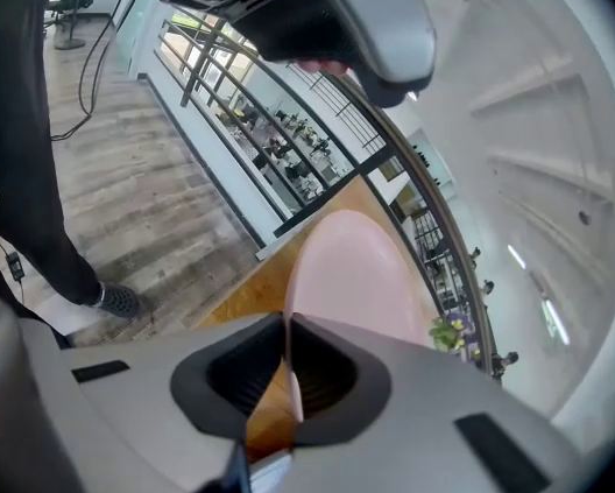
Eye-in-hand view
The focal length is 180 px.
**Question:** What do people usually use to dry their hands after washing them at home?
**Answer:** A towel

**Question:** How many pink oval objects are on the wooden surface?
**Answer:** Just one

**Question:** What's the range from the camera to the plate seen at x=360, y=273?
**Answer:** 188 mm

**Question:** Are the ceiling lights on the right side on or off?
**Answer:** They're on

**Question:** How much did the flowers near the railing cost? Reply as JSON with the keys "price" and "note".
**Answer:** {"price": null, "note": "The photo doesn't show what the flowers cost, so I can't tell."}

